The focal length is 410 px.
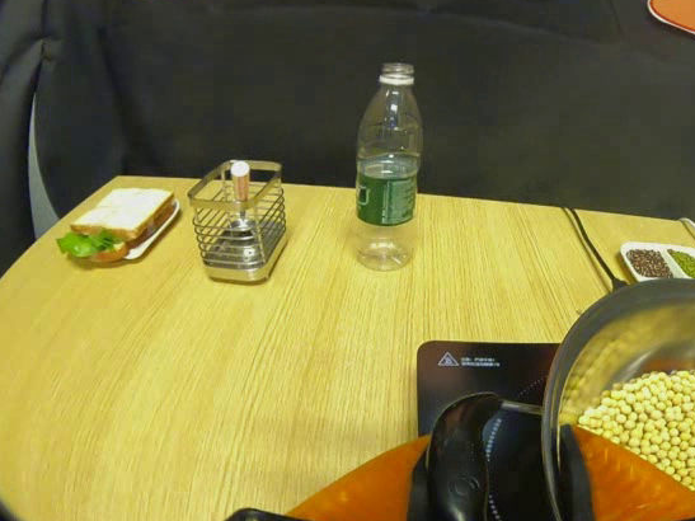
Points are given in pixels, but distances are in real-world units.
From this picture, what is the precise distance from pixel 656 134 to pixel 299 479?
71.6cm

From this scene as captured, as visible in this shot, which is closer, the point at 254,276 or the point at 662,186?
the point at 254,276

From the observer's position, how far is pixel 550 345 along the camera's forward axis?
10.00 inches

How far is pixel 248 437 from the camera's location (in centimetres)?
26.7

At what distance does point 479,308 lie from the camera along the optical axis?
374 mm

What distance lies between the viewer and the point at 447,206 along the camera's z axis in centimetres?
55.6

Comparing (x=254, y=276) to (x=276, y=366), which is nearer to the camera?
(x=276, y=366)

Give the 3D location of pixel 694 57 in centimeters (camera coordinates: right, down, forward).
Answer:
(50.3, -37.4, 38.3)

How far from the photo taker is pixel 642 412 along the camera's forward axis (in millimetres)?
173

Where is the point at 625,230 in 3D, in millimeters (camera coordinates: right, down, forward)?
(391, -47, 478)

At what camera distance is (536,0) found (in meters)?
0.419

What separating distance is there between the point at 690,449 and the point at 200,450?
1.043 ft

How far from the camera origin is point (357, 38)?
21.13 inches

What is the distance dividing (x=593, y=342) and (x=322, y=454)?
19.7 cm

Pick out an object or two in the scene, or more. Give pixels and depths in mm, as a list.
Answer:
- cooktop (479,378): 240 mm

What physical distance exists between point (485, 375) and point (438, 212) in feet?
1.122

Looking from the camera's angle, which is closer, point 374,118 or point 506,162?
point 374,118

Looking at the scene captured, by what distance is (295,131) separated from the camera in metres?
0.659
